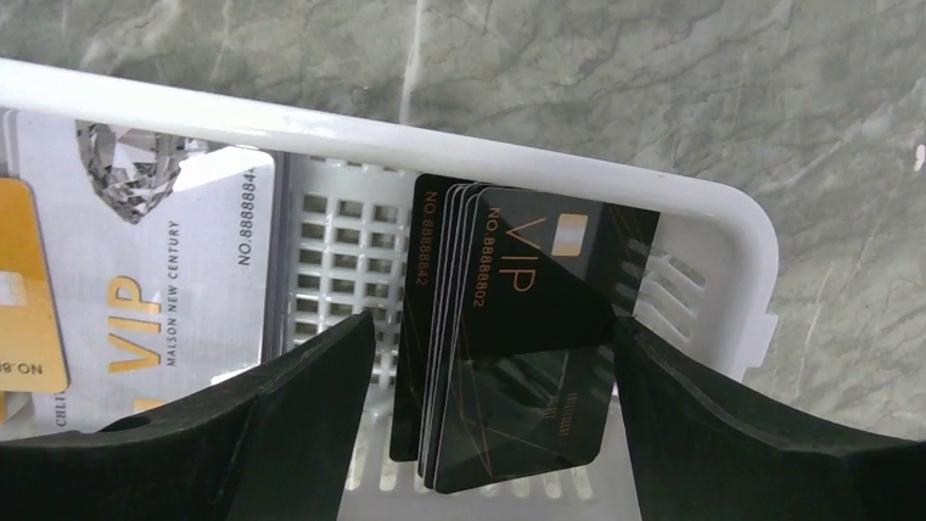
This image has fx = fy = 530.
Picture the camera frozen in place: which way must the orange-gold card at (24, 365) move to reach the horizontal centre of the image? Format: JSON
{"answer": "right"}
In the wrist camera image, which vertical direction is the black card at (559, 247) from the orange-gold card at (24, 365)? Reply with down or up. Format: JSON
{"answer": "up"}
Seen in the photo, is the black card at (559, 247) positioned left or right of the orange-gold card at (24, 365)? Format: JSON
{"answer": "right"}
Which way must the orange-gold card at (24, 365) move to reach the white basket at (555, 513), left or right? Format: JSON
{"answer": "right"}
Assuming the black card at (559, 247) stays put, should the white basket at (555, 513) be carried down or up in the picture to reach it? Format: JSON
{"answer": "up"}
